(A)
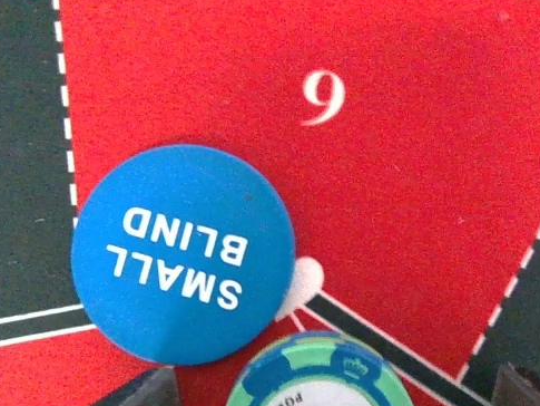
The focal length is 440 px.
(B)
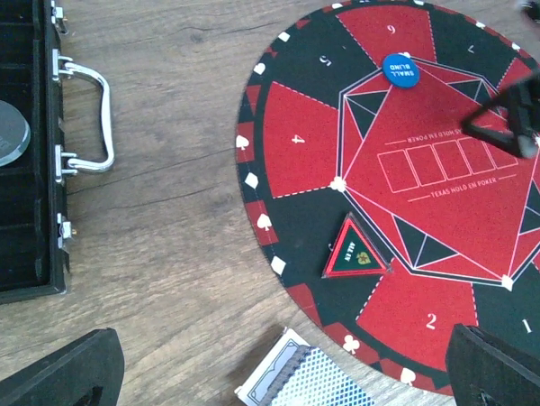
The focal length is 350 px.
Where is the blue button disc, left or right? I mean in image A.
Left

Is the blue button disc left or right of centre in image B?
Right

